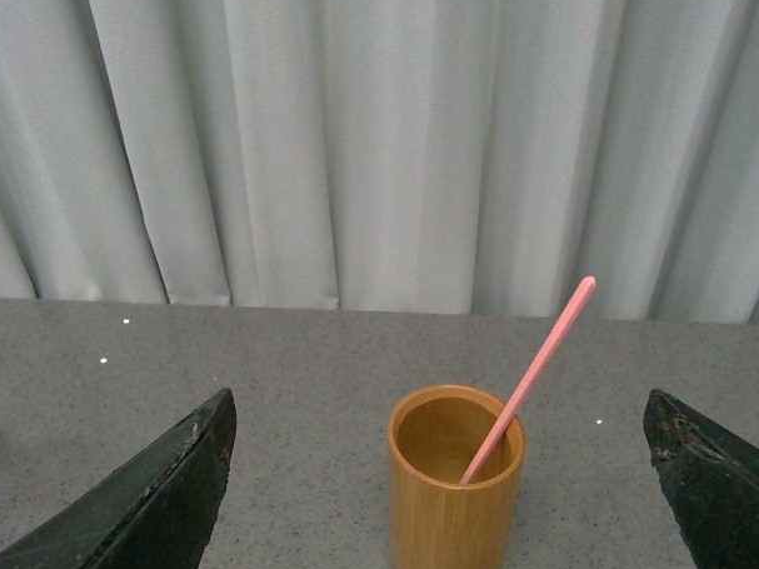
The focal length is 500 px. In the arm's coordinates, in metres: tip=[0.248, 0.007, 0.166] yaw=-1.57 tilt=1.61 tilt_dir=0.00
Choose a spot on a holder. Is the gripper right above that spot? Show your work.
Holder: pixel (454, 500)
Spot straight below the gripper: below the picture
Offset right in the picture ≈ 0.023 m
Offset up in the picture ≈ 0.109 m
Picture right, in the arm's axes = (cos(yaw), sin(yaw)) = (cos(-1.57), sin(-1.57)) = (0.001, -1.000)
Picture up, in the arm's axes = (-sin(yaw), cos(yaw)) = (1.000, 0.001)
Move = offset right × picture right + offset up × picture up = 0.023 × (0.001, -1.000) + 0.109 × (1.000, 0.001) = (0.109, -0.023) m
Goal = tip + move = (0.248, 0.007) + (0.109, -0.023) = (0.357, -0.016) m
Length of the move = √(0.109² + (-0.023)²) = 0.111 m
Lined up (within 0.02 m)? 0.111 ≥ 0.02, so no
